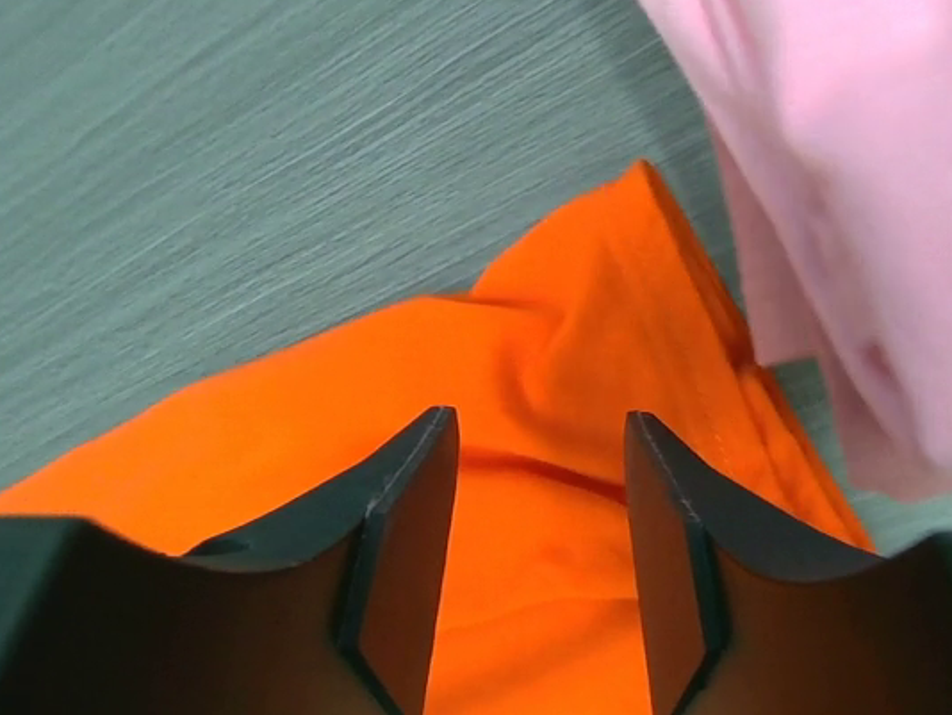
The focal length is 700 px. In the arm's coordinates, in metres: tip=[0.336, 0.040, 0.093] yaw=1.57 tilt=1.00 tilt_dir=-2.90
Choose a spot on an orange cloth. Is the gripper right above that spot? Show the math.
Orange cloth: at (605, 316)
Where the gripper would land: (613, 424)
Gap right in the image ≈ -0.003 m
Gap up in the image ≈ 0.033 m
Image right, in the arm's axes = (cos(yaw), sin(yaw)) = (cos(1.57), sin(1.57)) = (0.001, 1.000)
Image up, in the arm's axes = (-sin(yaw), cos(yaw)) = (-1.000, 0.001)
Move = gap right × image right + gap up × image up = -0.003 × (0.001, 1.000) + 0.033 × (-1.000, 0.001) = (-0.033, -0.003) m
New position = tip + move = (0.336, 0.040) + (-0.033, -0.003) = (0.303, 0.037) m
Length of the move = √((-0.033)² + (-0.003)²) = 0.033 m
Lined up (within 0.02 m)? 0.033 ≥ 0.02, so no
